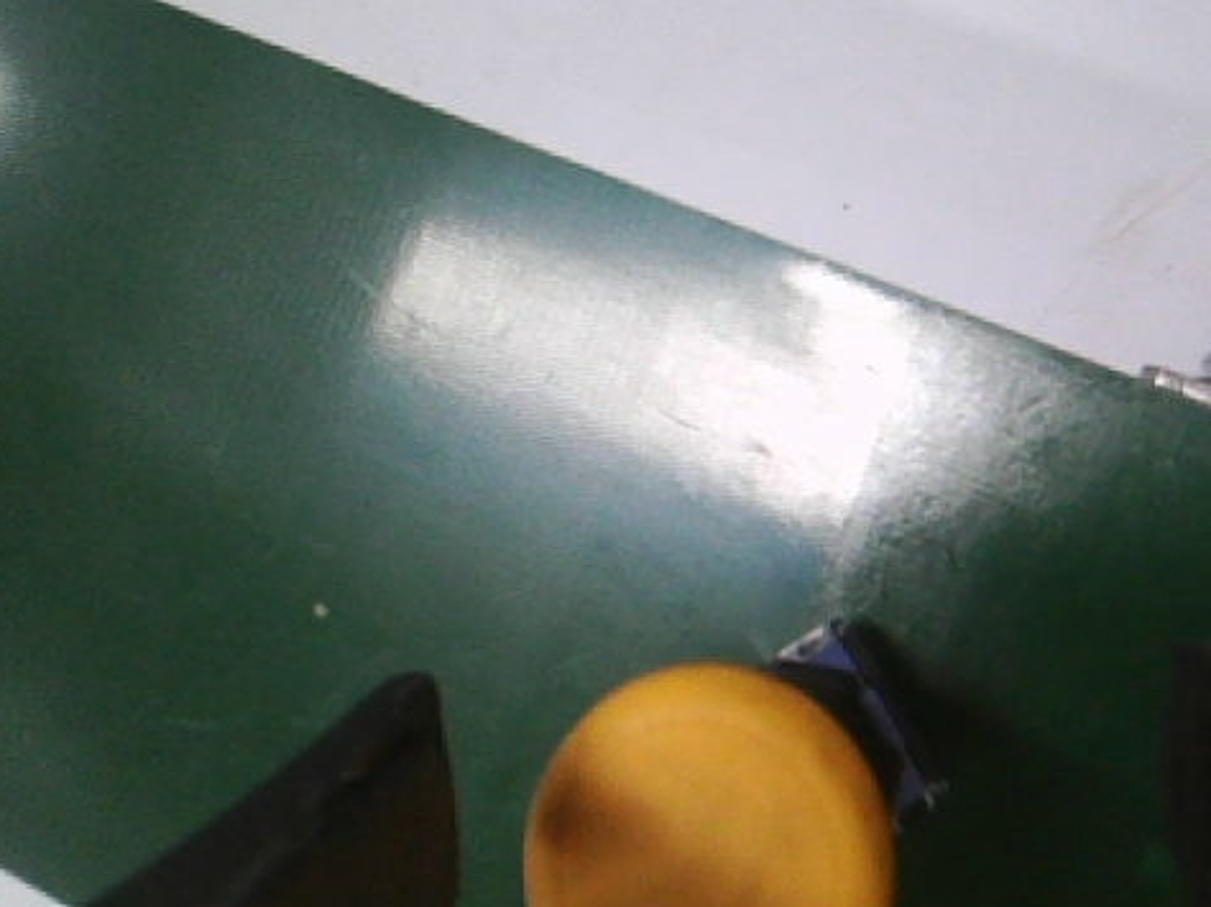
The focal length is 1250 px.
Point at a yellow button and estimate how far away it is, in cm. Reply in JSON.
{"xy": [708, 839], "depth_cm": 11.4}
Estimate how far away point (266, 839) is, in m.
0.084
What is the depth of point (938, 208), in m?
0.280
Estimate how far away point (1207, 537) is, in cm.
19.6
